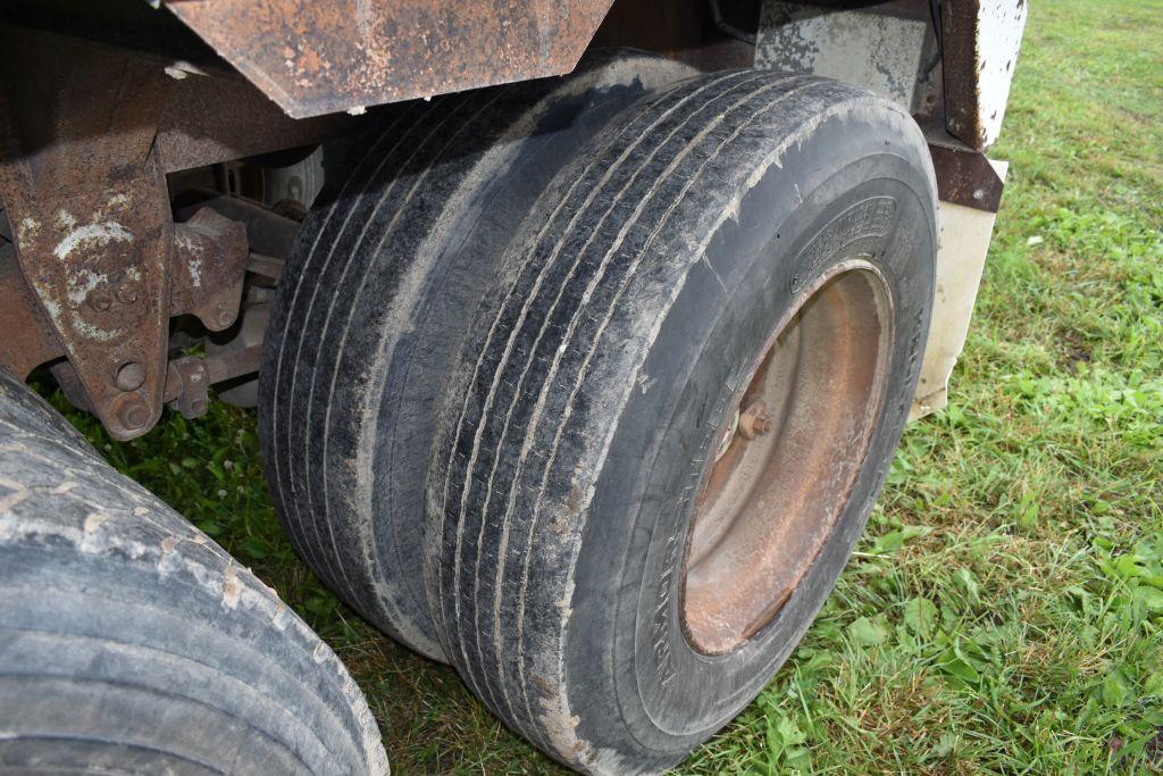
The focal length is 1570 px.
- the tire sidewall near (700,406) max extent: 86 cm
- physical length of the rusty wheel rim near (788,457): 67 cm
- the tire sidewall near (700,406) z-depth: 191 cm
